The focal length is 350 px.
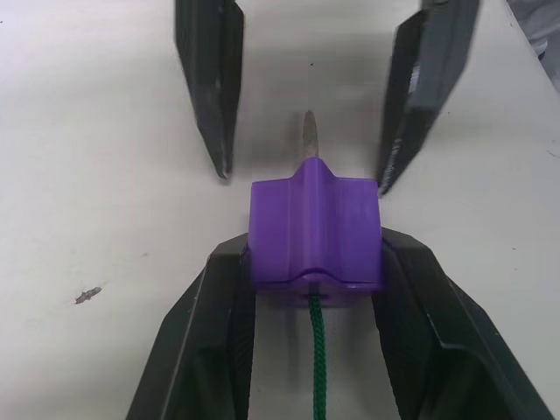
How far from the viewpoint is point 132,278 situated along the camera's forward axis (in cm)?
10.2

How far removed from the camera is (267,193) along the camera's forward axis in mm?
86

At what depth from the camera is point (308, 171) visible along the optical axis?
0.267 ft

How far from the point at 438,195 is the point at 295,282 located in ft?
0.190

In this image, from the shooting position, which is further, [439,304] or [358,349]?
[358,349]

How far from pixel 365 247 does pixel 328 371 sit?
0.111 ft

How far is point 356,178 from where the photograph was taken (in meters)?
0.086

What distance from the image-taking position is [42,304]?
3.99 inches

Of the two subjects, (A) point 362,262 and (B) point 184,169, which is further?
(B) point 184,169

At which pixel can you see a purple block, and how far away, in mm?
[314,233], 75 mm

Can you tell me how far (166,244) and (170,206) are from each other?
0.013 meters

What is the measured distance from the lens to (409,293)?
0.214ft

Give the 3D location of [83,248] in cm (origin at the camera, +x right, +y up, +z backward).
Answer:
(-6.2, -1.3, -10.8)

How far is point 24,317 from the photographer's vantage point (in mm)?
100

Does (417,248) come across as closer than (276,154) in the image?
Yes

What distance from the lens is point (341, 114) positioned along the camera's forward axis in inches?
4.65

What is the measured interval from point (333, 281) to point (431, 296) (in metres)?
0.020

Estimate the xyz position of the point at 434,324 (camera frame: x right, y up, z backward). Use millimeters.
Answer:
(27, -20, -60)
